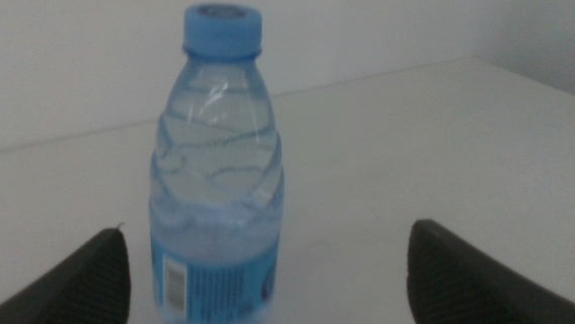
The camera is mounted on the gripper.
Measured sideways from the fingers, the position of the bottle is 1.8 centimetres to the left.
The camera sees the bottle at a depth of 19.0 centimetres.
